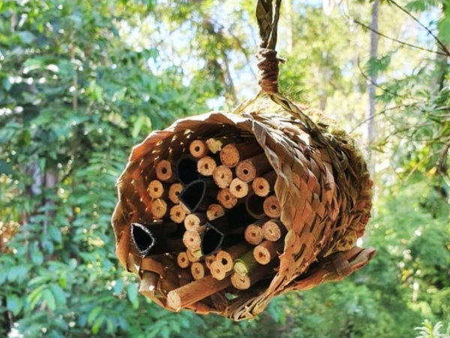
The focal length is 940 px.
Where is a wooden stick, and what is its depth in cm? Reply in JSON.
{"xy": [195, 291], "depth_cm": 80.3}
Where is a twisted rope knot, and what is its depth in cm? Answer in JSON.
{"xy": [268, 70], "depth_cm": 88.1}
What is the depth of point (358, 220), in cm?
93.2
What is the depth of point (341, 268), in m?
0.870
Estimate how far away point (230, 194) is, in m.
0.833
